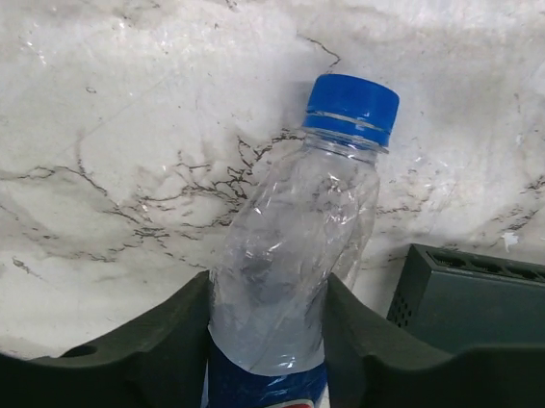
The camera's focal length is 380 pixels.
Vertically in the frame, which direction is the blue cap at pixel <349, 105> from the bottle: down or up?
up
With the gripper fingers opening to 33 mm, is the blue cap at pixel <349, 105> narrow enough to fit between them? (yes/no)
yes
